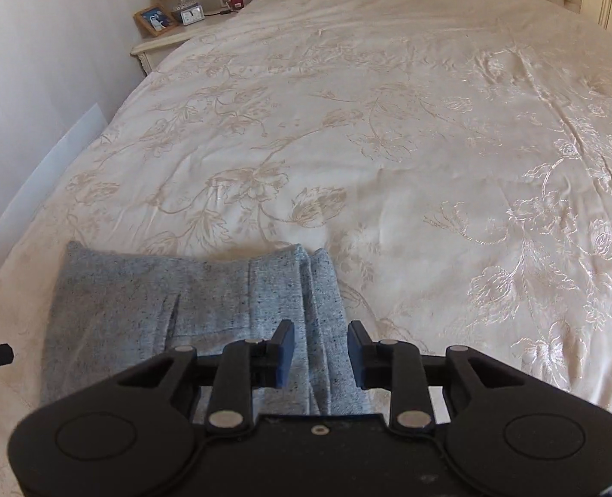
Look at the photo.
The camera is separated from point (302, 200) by 0.338 m.
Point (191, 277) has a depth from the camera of 0.280 m.
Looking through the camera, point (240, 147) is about 0.407 m away.
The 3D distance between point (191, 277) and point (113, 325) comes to 0.090 m.
